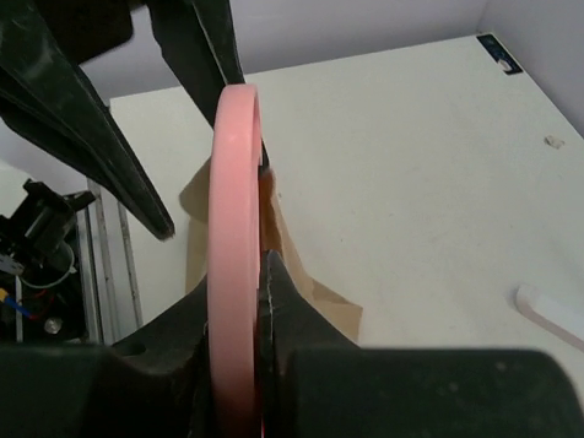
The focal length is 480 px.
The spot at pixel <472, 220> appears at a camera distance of 67 cm.
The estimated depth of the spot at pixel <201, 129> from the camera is 72 cm.
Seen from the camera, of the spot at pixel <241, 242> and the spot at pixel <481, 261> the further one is the spot at pixel <481, 261>.
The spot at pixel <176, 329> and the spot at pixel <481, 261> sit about 61 cm from each other.
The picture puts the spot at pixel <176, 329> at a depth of 8 cm.
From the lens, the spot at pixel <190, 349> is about 8 cm away.
